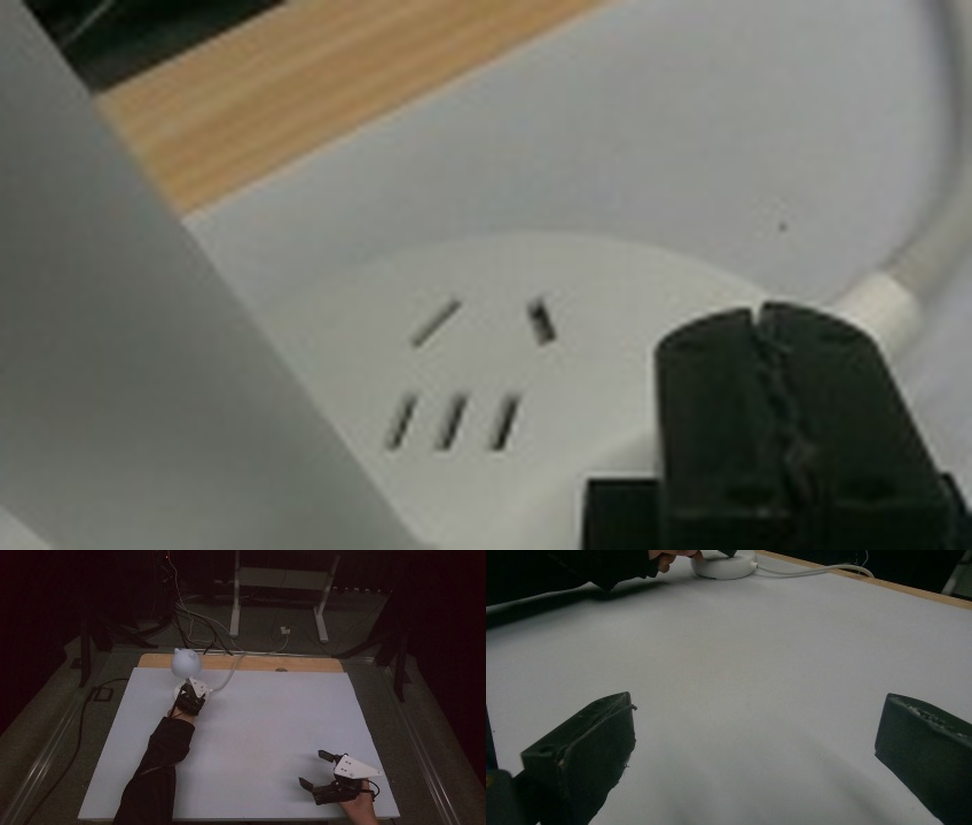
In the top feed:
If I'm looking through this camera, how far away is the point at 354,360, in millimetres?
approx. 142 mm
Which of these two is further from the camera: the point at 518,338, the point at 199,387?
the point at 518,338
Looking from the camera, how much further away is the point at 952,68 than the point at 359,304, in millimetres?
approx. 31 mm
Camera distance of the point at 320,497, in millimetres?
approx. 94 mm
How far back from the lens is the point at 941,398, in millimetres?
approx. 143 mm
